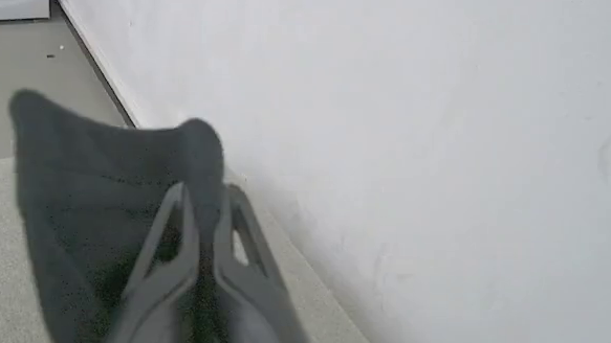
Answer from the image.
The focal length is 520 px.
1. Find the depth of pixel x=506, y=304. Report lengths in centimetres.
Its depth is about 49.5 centimetres.
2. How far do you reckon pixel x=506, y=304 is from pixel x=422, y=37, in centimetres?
approx 24.5 centimetres
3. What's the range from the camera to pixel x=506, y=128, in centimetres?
44.2 centimetres from the camera.
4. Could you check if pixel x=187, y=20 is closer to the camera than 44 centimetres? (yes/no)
no
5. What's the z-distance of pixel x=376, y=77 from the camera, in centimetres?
Looks like 53.5 centimetres.
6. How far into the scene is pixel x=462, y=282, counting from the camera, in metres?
I'd say 0.526 metres.
